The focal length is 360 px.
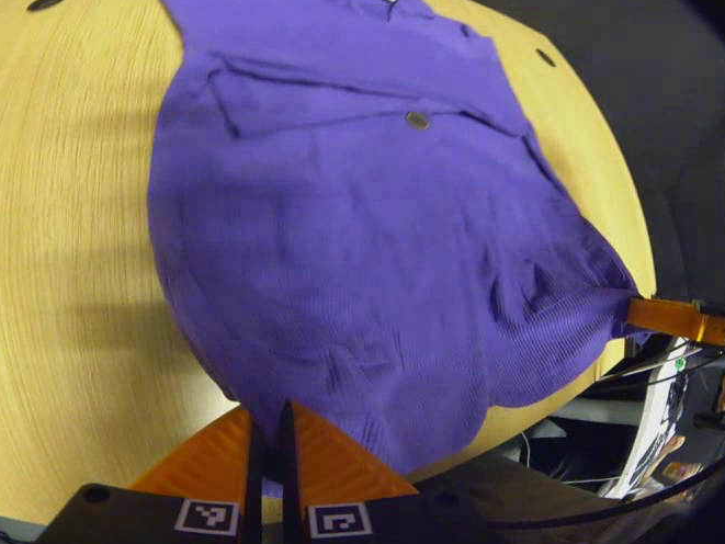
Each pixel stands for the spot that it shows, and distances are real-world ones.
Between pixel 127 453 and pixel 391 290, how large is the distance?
0.255 m

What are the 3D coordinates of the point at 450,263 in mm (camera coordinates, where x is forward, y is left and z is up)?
(321, -83, 8)

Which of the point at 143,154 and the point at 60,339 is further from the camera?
the point at 143,154

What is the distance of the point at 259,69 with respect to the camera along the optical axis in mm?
256

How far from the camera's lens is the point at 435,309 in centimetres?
30.5

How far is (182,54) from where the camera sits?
0.227 metres

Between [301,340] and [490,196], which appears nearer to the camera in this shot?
[301,340]

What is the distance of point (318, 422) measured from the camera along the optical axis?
126 mm

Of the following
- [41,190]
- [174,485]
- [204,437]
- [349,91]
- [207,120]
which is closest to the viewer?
[174,485]

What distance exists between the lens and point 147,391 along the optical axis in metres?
0.196

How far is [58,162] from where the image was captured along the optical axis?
0.177 metres

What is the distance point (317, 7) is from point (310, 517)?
1.571ft

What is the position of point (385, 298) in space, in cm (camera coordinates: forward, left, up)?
(28.5, -1.9, -2.5)

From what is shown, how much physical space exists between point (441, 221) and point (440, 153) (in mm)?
84

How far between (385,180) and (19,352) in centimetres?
34.4

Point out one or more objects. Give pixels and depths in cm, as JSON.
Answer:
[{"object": "purple ribbed button-front garment", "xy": [364, 228], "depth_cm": 28.7}, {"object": "round light-wood table", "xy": [13, 250], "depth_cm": 15.8}]

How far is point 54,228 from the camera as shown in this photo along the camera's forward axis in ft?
0.573

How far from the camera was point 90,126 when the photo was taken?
18.9cm
